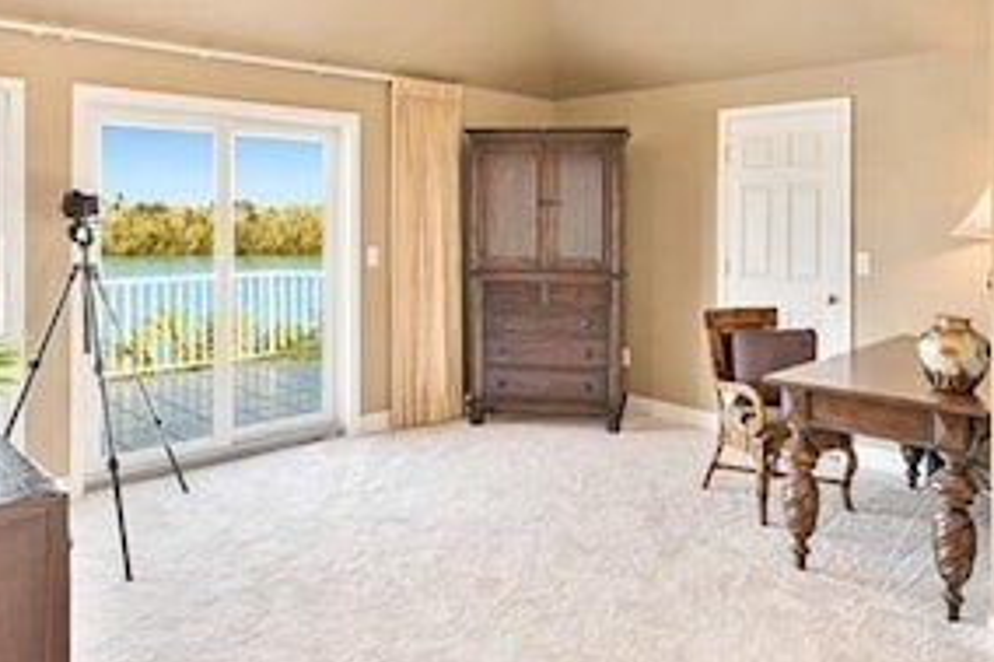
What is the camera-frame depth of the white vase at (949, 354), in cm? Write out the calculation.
Edges: (954, 314), (954, 394)
Real size parallel to the image plane ≈ 28.2 cm
Size in the image = 394 - 314 = 80 px
Focal length ≈ 830 px
Distance from the camera = focal length × real size / size in the image = 830 × 28.2 / 80 = 292.6 cm
